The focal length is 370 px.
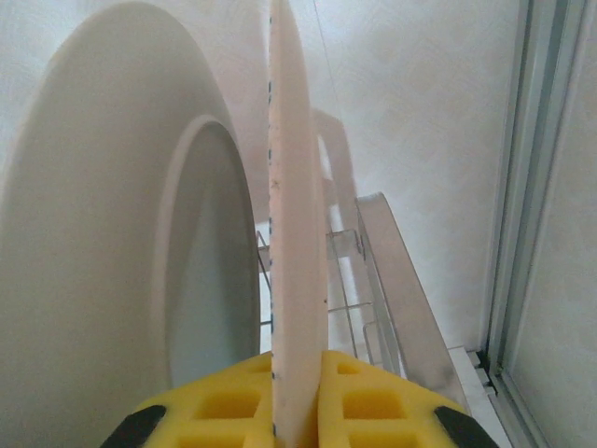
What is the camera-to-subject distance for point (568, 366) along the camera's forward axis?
402mm

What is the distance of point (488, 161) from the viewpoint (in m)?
0.375

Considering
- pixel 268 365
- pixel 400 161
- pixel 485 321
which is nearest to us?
pixel 268 365

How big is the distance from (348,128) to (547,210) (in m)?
0.223

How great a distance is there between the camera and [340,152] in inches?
13.88

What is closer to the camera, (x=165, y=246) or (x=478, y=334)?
(x=165, y=246)

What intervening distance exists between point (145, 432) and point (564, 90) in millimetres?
370

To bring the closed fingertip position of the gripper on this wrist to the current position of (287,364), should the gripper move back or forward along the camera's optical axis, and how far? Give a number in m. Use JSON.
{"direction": "back", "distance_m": 0.034}

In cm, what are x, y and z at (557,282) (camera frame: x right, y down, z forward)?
(27.5, 5.9, 38.5)

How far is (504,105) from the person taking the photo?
0.337 metres

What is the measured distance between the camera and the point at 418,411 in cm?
6.2

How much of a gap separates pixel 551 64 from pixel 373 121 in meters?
0.143

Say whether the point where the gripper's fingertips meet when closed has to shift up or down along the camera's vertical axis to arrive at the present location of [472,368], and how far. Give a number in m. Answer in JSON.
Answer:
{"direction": "down", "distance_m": 0.178}

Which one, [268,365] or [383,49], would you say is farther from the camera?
[383,49]

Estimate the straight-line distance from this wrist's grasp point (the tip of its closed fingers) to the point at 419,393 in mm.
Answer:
34

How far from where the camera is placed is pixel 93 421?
72mm

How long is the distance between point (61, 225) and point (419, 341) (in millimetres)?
148

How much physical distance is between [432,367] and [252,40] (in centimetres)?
25.9

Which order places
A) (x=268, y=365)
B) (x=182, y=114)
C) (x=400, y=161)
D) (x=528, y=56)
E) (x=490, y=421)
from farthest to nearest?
(x=490, y=421)
(x=400, y=161)
(x=528, y=56)
(x=182, y=114)
(x=268, y=365)

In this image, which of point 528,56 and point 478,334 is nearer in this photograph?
point 528,56

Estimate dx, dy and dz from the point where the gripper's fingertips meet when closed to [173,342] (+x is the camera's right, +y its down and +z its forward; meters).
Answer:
(-0.037, -0.002, 0.014)

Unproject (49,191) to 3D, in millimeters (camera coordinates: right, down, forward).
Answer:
(-48, -7, 70)

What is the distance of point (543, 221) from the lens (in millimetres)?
382

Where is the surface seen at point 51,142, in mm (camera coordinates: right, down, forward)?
(-49, -17, 72)

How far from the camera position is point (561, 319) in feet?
1.297

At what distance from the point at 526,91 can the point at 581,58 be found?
4.0 centimetres

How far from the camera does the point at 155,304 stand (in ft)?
0.318
